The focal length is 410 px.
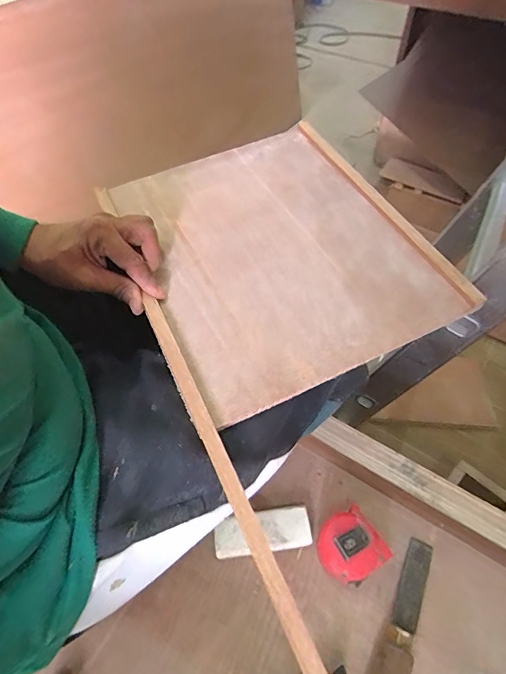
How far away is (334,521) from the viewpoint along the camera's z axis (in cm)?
43.8

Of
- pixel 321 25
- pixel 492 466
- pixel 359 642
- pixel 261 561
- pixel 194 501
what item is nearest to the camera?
pixel 261 561

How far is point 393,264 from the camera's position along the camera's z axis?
46.6 centimetres

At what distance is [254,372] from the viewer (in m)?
0.400

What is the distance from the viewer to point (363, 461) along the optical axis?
18.38 inches

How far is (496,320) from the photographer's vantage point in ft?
1.636

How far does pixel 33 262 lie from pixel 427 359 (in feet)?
1.713

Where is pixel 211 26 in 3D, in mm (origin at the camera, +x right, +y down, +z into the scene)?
(-135, -1003, 1337)

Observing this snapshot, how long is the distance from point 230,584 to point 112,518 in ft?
0.574

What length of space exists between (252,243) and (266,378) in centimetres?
17.7

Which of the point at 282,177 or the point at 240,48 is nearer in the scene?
the point at 282,177

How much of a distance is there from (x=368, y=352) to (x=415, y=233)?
170mm

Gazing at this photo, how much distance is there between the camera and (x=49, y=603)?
0.993ft

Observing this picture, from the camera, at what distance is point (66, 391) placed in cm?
35.4

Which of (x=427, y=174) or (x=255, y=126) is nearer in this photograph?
(x=427, y=174)

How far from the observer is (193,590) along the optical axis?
427 mm

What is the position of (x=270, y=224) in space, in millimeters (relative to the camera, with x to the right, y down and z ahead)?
(22, -138, 507)

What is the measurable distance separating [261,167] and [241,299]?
0.722 feet

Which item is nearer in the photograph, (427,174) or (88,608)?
(88,608)

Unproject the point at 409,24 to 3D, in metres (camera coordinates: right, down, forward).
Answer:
(0.457, -0.913, 1.209)

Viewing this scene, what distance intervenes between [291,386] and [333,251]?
17.7 centimetres

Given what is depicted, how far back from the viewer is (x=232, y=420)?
37.8 cm

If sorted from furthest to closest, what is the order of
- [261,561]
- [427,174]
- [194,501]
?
[427,174] → [194,501] → [261,561]
